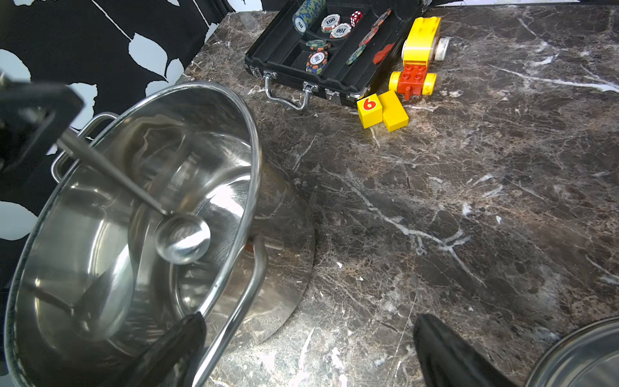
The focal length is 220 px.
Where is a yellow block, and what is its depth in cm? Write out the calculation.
Pixel: (394, 113)
Edge pixels: (383, 93), (400, 128)
Size in pixels = √((400 − 383)² + (128 − 93)²) = 39 px
Real size ≈ 6.0 cm
Distance from the camera = focal length × real size ÷ size in pixels = 220 × 6.0 ÷ 39 = 33.8 cm
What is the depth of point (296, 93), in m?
0.413
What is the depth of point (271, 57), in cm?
44.1
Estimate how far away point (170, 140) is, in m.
0.276
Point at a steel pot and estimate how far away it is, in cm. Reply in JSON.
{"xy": [183, 144], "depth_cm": 28.4}
